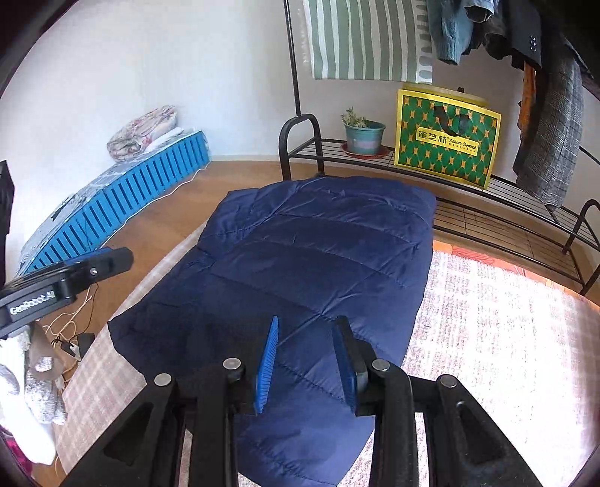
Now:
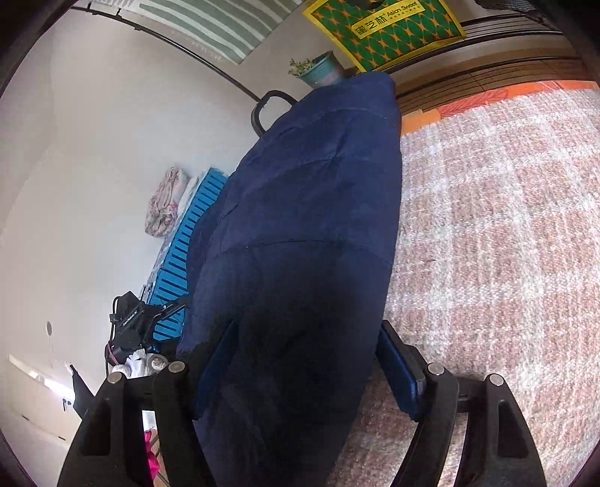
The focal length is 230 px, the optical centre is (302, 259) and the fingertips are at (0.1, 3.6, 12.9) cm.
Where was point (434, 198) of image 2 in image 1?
[435, 296]
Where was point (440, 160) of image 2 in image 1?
[443, 278]
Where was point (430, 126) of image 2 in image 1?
[444, 254]
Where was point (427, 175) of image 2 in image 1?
[434, 282]
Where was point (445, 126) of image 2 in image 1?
[452, 260]
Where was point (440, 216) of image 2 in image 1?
[435, 307]
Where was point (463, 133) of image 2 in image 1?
[460, 271]
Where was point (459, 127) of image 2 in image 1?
[459, 266]
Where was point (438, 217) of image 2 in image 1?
[435, 307]
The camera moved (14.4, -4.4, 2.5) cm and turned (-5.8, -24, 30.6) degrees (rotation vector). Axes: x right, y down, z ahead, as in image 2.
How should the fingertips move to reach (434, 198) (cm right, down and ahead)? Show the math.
Match in image 1: (435, 296)
Lens distortion: too large to triangulate
Estimated depth ≈ 12.0 cm
Right of the camera ≈ 8.1 cm
Down from the camera ≈ -3.7 cm
From the fingertips = (right, down, depth) - fingertips = (8.1, -3.7, 12.0) - (0.1, 3.6, 12.9) = (8.0, -7.3, -0.9) cm
Would the fingertips close on that exact spot? no
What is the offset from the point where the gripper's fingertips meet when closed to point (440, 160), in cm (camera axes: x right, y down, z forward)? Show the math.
Match in image 1: (443, 278)
Lens distortion: too large to triangulate
Estimated depth ≈ 12.6 cm
Right of the camera ≈ 9.4 cm
Down from the camera ≈ -6.8 cm
From the fingertips = (right, down, depth) - fingertips = (9.4, -6.8, 12.6) - (0.1, 3.6, 12.9) = (9.3, -10.4, -0.3) cm
Would the fingertips close on that exact spot? no
